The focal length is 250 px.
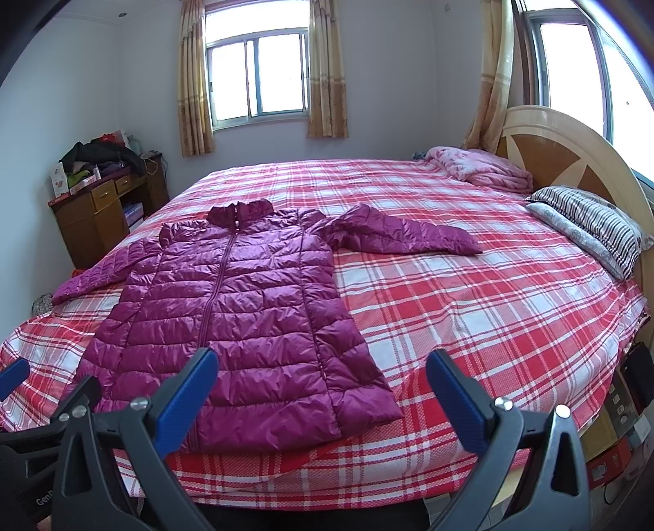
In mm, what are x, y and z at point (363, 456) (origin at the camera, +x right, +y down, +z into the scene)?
(42, 170, 191)

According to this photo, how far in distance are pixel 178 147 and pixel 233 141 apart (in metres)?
0.576

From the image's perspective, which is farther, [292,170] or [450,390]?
[292,170]

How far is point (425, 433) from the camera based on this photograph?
0.200 metres

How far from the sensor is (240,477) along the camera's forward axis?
0.174 meters

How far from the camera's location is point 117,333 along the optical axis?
291 millimetres

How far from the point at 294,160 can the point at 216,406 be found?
2.283 metres

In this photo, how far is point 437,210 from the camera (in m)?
0.681

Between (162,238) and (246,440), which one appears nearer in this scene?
(246,440)

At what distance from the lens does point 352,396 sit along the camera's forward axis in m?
0.212

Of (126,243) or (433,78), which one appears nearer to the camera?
(126,243)

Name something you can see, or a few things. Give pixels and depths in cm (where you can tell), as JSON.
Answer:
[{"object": "wooden headboard", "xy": [572, 155]}, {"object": "striped pillow", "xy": [593, 225]}, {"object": "pink blanket", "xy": [478, 168], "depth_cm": 97.6}]

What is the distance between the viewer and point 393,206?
0.708 meters

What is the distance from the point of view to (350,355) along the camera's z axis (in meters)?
0.253

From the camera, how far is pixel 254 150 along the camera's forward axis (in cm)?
204.8

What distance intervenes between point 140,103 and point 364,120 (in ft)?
7.400

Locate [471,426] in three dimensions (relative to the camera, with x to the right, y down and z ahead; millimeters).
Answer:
(55, 54, 67)

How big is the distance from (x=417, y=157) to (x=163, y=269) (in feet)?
6.487
